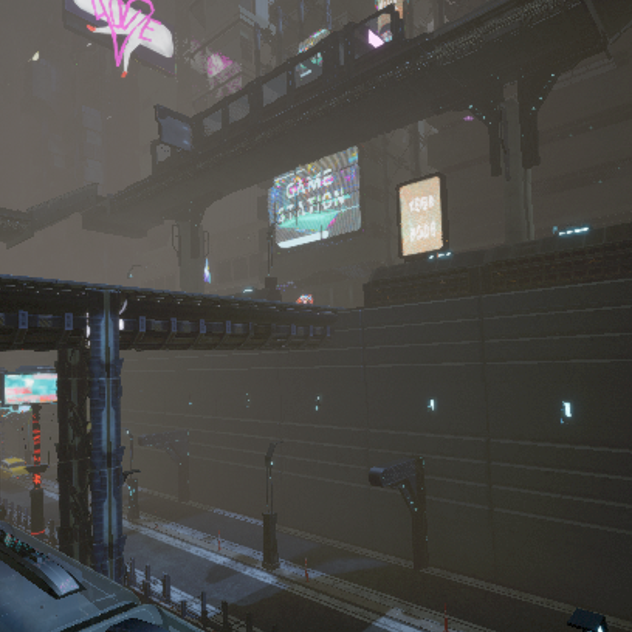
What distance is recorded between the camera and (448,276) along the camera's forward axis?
22844 millimetres

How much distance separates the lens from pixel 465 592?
1962 centimetres

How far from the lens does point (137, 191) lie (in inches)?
1607

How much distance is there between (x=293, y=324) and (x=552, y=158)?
61.7 ft

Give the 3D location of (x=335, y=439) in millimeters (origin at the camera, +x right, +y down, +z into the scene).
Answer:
(944, 6517, 25779)

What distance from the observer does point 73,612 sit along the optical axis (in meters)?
10.9

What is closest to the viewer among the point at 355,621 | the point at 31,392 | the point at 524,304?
the point at 355,621

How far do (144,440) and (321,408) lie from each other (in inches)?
498

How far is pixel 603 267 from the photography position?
19.0 meters

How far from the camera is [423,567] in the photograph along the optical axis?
2196 centimetres

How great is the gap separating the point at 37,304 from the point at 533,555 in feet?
66.5

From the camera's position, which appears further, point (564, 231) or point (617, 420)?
point (564, 231)

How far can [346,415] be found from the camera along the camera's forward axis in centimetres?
2567

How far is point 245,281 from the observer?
174 ft

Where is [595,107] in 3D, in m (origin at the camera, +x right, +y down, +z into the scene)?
(15.66, -11.65, 29.59)

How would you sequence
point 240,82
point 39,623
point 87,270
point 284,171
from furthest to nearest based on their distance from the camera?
point 87,270
point 240,82
point 284,171
point 39,623

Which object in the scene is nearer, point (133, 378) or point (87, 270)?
point (133, 378)

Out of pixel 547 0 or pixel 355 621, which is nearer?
pixel 355 621

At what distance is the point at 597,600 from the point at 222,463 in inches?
828

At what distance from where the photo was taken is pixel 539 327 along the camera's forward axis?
65.0ft

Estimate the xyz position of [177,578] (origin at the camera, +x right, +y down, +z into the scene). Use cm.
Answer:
(-618, 1167, 2107)

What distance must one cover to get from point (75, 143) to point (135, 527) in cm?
6415

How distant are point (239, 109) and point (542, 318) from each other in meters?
46.5
